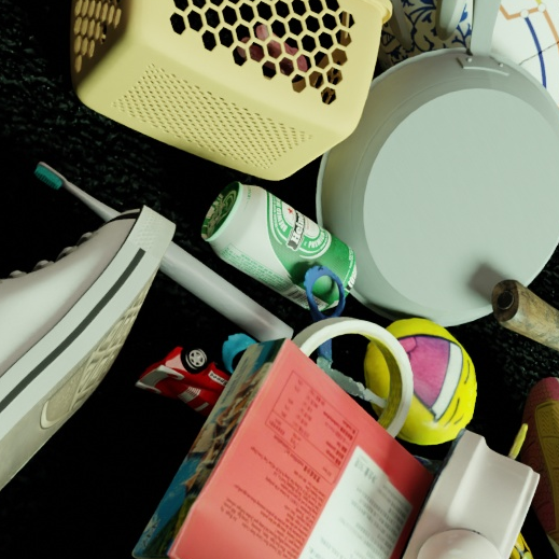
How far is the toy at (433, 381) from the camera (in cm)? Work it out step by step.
Edges: (422, 318), (422, 446)
Real span ~ 9.1 cm
Apparent span = 446 - 318 = 128 px
Focal length ~ 990 px
Distance from the camera = focal length * real span / apparent span = 990 * 9.1 / 128 = 70.4 cm
